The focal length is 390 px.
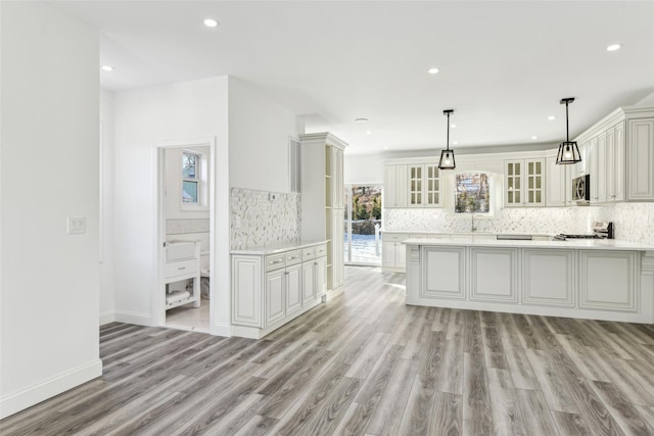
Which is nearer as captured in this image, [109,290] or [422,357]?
[422,357]

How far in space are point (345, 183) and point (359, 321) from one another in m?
5.51

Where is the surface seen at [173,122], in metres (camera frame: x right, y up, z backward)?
(-1.74, 1.09, -4.39)

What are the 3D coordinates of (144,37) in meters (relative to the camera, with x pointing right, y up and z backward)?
(-1.55, 1.54, -3.29)

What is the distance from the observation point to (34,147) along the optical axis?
270 cm

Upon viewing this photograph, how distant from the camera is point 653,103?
5.07 metres

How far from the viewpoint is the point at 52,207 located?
9.27ft

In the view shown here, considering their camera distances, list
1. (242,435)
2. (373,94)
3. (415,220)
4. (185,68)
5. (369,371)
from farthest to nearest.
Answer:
(415,220) > (373,94) > (185,68) > (369,371) > (242,435)

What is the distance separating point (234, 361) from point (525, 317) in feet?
12.2

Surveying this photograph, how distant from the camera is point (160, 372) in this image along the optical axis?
3.24 meters

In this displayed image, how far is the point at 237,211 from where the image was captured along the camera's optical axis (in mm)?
4371

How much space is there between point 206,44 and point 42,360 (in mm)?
2806

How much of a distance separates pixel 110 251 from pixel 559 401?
4739mm

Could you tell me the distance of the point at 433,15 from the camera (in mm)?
2943

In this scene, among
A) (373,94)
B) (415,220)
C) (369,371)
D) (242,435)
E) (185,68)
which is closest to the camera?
(242,435)

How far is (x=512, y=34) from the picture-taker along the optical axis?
3.23 metres

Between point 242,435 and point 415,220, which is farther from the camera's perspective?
point 415,220

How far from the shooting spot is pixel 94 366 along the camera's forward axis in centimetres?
311

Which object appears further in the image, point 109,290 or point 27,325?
point 109,290

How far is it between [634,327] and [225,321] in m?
4.72

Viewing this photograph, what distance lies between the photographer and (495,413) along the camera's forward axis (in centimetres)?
256

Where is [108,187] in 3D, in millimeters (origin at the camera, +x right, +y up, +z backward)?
(-2605, 366, -4633)

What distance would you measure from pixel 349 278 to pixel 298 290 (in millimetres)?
3143
